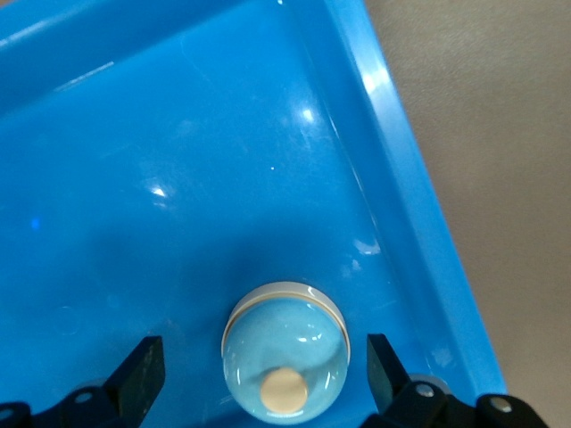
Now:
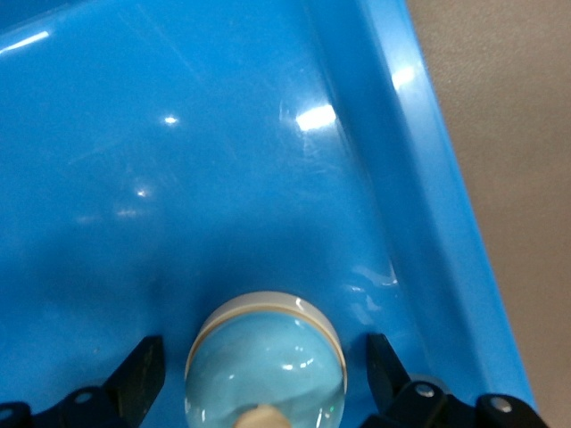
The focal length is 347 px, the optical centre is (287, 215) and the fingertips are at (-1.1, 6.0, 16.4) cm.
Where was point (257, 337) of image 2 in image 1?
[277, 317]
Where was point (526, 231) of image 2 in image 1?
[491, 215]
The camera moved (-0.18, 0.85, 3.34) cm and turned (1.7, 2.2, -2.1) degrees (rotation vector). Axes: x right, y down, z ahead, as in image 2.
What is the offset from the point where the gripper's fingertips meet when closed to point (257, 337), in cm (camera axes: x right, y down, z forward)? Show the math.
Same point in image 1: (277, 317)
Lens distortion: small
Without the rotation = (277, 317) rotated by (-1.7, -2.2, 2.1) degrees = (260, 328)
Disparity in y = 328 - 337 = -9 px, too small to triangulate
Depth by eye ≈ 12.3 cm
Right of the camera = (x - centre x) · depth / focal length = (257 - 287) · 12.3 / 347 = -1.1 cm
Down from the camera = (y - centre y) · depth / focal length = (337 - 215) · 12.3 / 347 = 4.3 cm
From the fingertips = (right, down, depth) - fingertips = (-1.1, 4.3, 12.3) - (-1.1, 6.0, 16.4) = (0.0, -1.7, -4.1) cm
Would the fingertips close on that exact spot? no
